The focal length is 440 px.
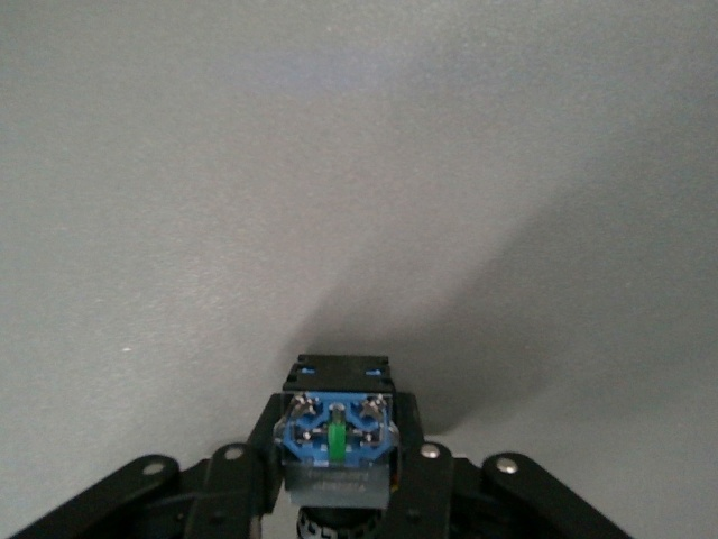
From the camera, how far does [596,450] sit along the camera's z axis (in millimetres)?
155

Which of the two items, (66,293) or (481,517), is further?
(66,293)

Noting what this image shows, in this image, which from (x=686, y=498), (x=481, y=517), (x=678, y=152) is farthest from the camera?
(x=686, y=498)

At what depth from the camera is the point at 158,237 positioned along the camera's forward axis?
0.15m

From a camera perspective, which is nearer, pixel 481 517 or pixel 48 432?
pixel 481 517

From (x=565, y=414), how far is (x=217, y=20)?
17.8cm

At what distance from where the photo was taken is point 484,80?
0.445ft

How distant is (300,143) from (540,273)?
9.1 centimetres

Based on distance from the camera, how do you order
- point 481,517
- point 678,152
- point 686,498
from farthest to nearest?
point 686,498, point 678,152, point 481,517

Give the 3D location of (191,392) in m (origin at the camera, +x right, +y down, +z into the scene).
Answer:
(-0.064, 0.045, 0.162)

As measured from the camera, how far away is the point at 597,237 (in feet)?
0.46

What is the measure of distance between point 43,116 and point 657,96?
20.1 centimetres

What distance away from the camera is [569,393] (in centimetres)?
15.1

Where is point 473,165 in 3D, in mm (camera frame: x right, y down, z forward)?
(36, -34, 140)

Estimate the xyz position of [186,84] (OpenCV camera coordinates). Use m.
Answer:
(-0.058, -0.061, 0.142)

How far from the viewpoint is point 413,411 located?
5.70 inches

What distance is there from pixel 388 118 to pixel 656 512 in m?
0.17

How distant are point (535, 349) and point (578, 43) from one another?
9.9 centimetres

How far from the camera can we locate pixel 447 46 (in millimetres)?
135

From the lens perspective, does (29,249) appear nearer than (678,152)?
No

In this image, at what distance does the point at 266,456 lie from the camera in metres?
0.12

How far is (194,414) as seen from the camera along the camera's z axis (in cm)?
16.3

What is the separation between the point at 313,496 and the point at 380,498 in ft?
0.06
